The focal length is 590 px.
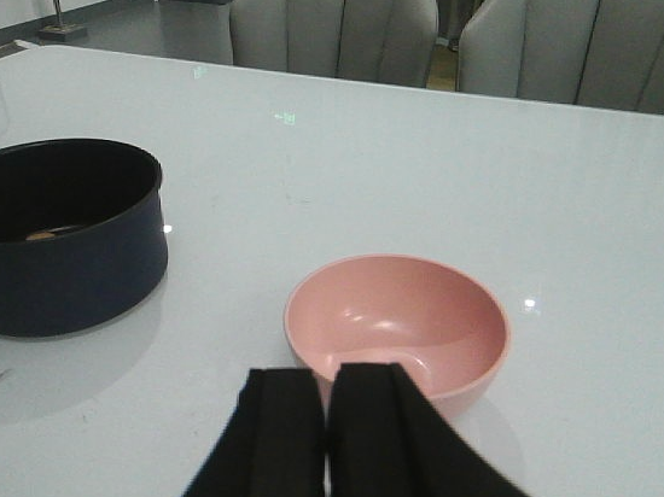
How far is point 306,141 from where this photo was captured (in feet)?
2.370

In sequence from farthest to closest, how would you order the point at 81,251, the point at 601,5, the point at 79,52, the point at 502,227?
the point at 601,5, the point at 79,52, the point at 502,227, the point at 81,251

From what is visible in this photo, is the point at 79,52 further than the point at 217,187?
Yes

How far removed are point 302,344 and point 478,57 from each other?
0.930 m

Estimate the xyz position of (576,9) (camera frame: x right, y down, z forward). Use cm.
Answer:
(45.9, -45.0, 114.4)

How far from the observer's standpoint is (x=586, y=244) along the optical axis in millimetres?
534

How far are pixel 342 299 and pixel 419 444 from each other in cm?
32.3

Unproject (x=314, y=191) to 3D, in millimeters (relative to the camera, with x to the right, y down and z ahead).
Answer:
(-18, -59, 615)

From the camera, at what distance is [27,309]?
15.57 inches

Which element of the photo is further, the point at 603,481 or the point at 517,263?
the point at 517,263

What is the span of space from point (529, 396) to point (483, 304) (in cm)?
6.4

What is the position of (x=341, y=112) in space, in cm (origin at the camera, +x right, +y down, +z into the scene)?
(1.2, -18.3, 80.3)

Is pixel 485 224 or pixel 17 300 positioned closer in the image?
pixel 17 300

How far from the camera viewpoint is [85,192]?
523 mm

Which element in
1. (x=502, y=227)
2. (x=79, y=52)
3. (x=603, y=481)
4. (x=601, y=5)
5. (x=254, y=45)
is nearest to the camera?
(x=603, y=481)

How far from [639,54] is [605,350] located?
892mm

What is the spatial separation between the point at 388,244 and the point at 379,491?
0.456 m

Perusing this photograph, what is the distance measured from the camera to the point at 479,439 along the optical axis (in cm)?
35.3

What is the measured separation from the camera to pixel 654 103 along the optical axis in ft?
3.625

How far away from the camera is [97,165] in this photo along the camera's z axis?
511 mm

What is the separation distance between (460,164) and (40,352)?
46.2cm

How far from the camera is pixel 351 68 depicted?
135.2 centimetres

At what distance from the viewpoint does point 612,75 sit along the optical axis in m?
1.146
